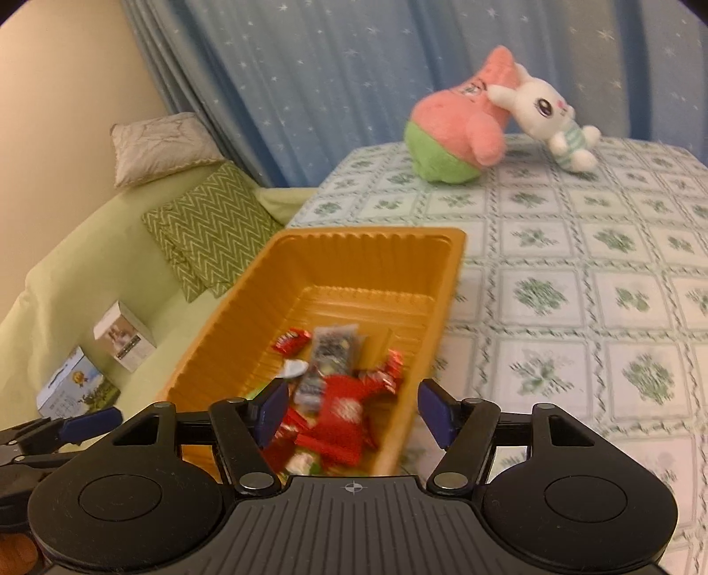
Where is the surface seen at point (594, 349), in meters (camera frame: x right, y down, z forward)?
(0.204, 0.036, 0.225)

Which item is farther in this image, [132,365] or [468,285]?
[132,365]

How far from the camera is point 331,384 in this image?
0.778 feet

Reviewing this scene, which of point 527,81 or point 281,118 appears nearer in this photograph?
point 527,81

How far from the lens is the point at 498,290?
11.96 inches

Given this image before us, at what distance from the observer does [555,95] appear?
1.135 feet

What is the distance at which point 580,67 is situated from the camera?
1.362 feet

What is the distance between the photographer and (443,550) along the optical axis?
39 mm

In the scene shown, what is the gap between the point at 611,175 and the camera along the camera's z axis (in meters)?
0.369

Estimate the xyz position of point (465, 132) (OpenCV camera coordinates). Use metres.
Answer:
(0.149, -0.230, 0.377)

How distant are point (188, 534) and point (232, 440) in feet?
0.106

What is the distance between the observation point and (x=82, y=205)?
97.7 cm

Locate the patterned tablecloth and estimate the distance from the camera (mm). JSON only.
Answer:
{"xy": [575, 274], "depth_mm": 280}

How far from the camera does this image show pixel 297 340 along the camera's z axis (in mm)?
319

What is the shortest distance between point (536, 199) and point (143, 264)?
1.202 meters

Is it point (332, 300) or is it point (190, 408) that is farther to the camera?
point (332, 300)

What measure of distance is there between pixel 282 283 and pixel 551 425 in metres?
0.326

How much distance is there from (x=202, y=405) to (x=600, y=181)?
592 mm
